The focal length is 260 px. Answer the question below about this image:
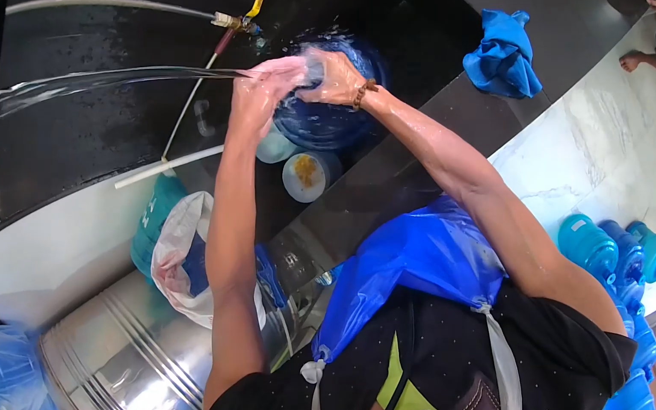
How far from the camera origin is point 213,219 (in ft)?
1.149

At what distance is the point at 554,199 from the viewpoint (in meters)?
1.007

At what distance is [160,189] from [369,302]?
2.667ft

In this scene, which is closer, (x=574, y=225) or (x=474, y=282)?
(x=474, y=282)

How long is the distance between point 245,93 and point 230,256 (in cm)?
22.1

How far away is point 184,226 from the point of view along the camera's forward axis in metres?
0.619

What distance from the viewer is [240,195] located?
0.347 m

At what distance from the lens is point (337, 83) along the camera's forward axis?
38.5 centimetres

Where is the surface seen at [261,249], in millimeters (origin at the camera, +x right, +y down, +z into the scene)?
(-173, 114, 662)

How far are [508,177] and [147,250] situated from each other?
1642 millimetres

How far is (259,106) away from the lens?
0.995 ft

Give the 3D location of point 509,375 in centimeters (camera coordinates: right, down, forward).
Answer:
(12.1, 11.8, 11.8)

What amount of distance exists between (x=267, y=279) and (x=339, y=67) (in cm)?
55.0

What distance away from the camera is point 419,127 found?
343 mm

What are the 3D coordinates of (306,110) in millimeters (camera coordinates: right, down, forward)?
(-37, -157, 421)

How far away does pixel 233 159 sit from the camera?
0.325 metres

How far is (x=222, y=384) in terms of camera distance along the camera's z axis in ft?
0.698

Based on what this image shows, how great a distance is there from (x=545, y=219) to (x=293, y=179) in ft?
4.309

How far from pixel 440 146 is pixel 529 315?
0.795 feet
